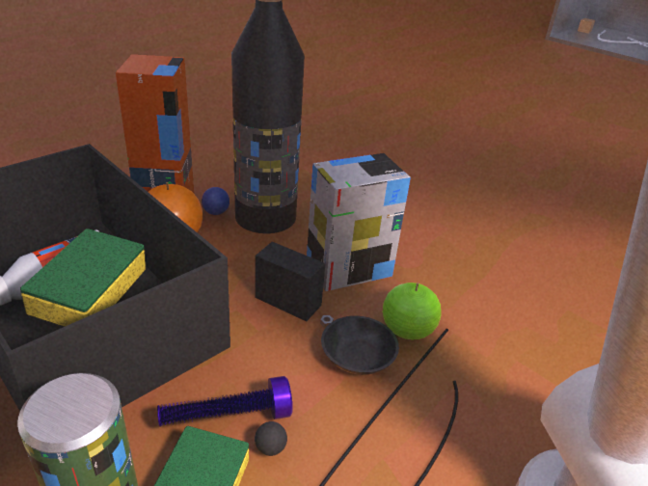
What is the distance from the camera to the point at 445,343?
630mm

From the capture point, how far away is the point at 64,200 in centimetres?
70.8

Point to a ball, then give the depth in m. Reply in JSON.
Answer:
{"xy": [215, 201], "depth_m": 0.780}

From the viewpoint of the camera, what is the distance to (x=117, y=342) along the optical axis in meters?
0.484

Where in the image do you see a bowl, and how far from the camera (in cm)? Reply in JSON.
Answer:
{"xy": [360, 344], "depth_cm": 61.3}

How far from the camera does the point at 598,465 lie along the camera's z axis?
37.7 cm

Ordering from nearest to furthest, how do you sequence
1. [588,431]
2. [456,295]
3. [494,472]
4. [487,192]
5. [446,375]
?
[588,431], [494,472], [446,375], [456,295], [487,192]

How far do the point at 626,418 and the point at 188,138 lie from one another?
0.623 metres

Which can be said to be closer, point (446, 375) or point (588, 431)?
point (588, 431)

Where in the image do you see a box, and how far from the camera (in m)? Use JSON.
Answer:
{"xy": [356, 218], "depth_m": 0.639}

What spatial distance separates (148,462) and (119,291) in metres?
0.178

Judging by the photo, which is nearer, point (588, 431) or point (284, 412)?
point (588, 431)

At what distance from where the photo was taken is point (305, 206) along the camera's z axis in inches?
33.12

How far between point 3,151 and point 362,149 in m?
0.606

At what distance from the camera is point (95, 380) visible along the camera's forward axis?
0.400 meters

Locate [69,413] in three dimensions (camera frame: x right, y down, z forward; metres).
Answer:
(-0.172, 0.115, 0.376)

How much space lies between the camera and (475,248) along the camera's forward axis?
2.575 feet

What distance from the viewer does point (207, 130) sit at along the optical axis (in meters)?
1.033

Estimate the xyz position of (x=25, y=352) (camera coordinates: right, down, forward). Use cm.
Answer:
(-22.8, 8.4, 42.3)

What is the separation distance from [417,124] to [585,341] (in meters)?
0.590
